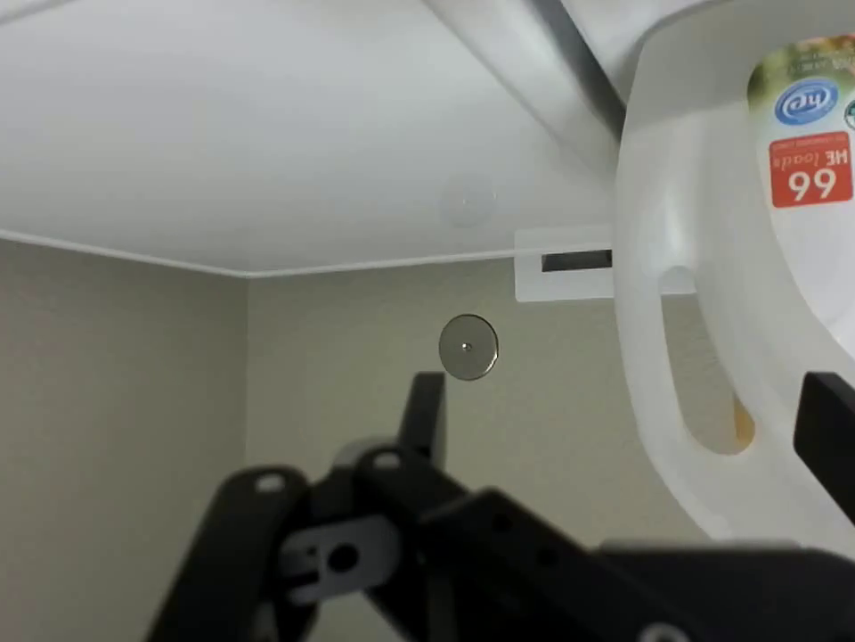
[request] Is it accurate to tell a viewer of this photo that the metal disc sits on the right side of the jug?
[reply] no
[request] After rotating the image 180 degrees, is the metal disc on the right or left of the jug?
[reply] right
